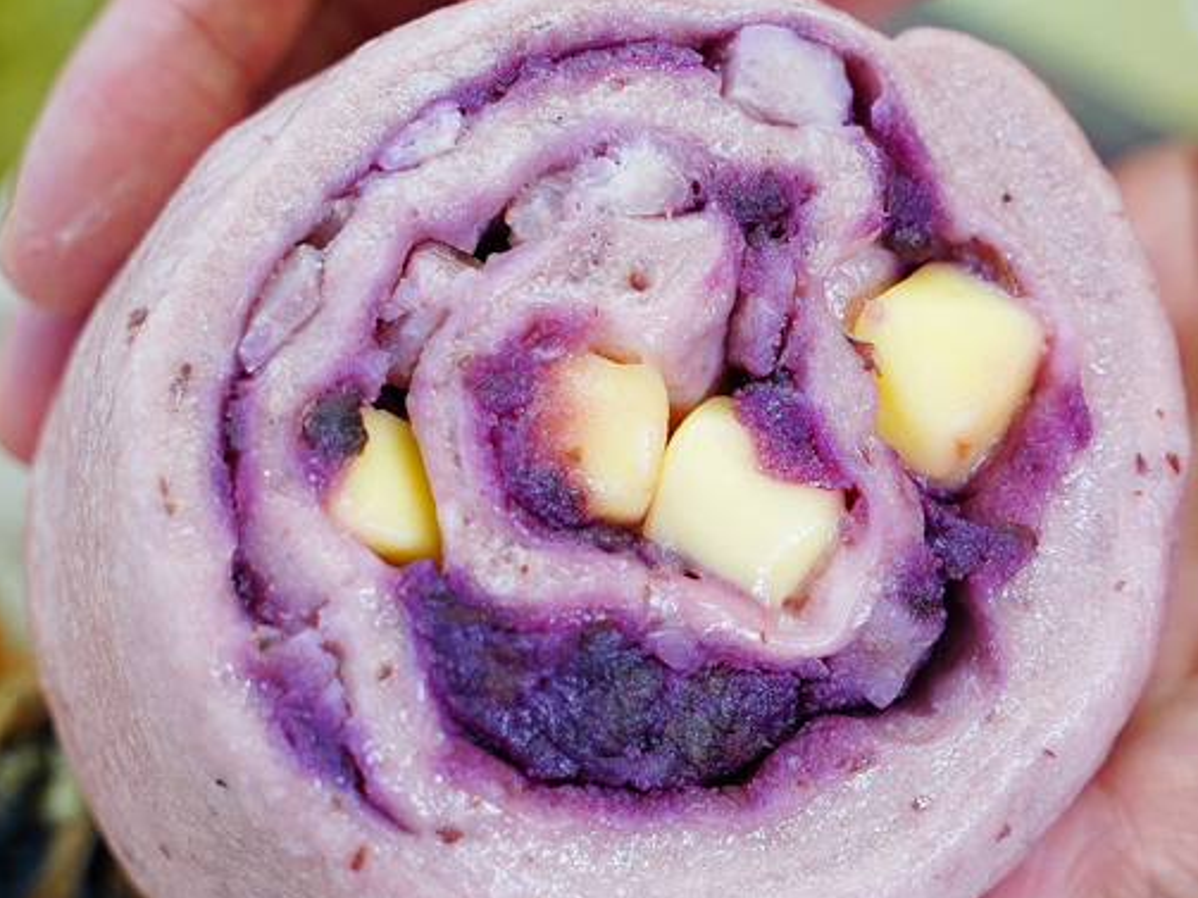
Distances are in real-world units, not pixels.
Distance from the spot at (1094, 341) to the spot at (894, 377)? No need to be exact. Answer: 2 cm
Looking at this photo, what's the depth of the yellow cheese cube at (949, 368)? No need to be exact. Answer: 21 cm
What's the depth of the spot at (1094, 341) in this frame? No need to be exact. Answer: 22 cm
Looking at this photo, what's the depth of the spot at (894, 377)? No need to be exact. Answer: 21 cm
Distance of the spot at (434, 580) from the lens? No need to be exact. Answer: 20 cm
what is distance of the spot at (591, 811) to the camera
No need to be exact. Answer: 20 cm
Give an estimate of the distance between the yellow cheese cube at (949, 368) and the spot at (591, 811). No need to be exact. Answer: 5 cm
